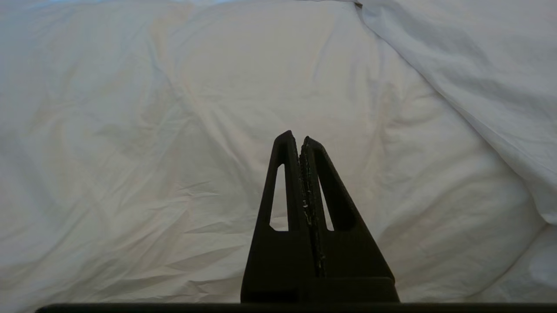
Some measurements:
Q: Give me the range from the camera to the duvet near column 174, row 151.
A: 0.399 metres
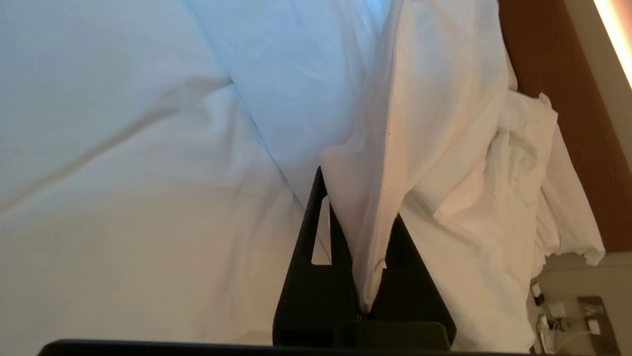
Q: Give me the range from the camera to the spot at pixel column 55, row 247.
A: 0.162 metres
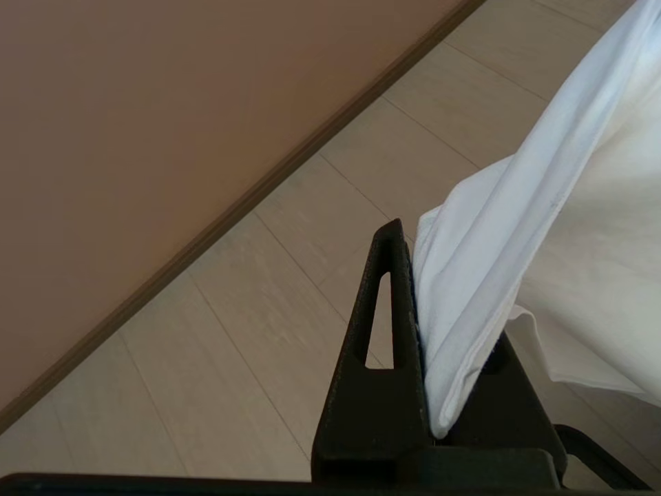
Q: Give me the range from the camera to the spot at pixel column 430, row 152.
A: 0.907 metres
